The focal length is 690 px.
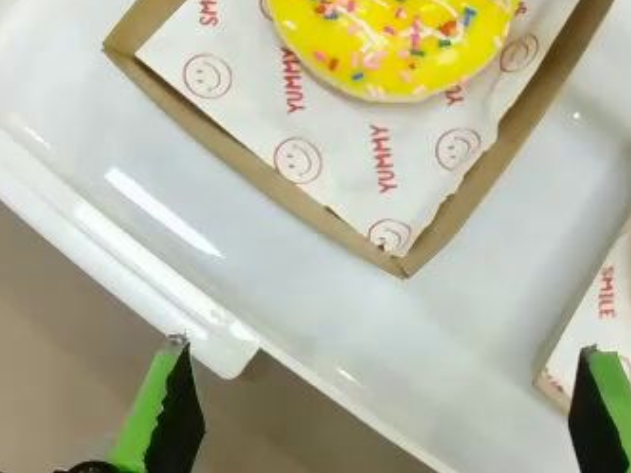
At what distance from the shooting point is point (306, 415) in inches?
9.74

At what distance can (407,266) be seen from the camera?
226mm

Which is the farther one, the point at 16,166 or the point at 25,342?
the point at 25,342

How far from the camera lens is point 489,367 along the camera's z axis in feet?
0.798

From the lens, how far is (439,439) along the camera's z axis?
0.781ft

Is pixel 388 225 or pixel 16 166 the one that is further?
pixel 388 225

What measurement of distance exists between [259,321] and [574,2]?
0.533ft

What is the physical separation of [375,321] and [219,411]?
0.066 meters

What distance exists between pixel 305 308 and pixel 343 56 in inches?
3.46

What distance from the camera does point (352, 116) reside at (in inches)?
9.77

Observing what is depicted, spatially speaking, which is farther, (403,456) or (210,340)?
(403,456)

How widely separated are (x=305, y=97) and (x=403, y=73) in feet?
0.137

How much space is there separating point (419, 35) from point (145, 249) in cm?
11.5

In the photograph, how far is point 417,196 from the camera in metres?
0.247

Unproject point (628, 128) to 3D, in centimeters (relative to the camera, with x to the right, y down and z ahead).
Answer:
(12.5, -4.2, 25.4)

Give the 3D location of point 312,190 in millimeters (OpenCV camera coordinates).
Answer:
(-1, -16, 245)

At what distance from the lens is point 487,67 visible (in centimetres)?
25.0

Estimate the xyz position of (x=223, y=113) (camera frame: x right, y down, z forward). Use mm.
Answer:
(-33, -44, 243)

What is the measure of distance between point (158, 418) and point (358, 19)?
5.88 inches

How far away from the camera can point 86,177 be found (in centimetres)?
24.0

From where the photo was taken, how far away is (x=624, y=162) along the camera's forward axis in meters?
0.253
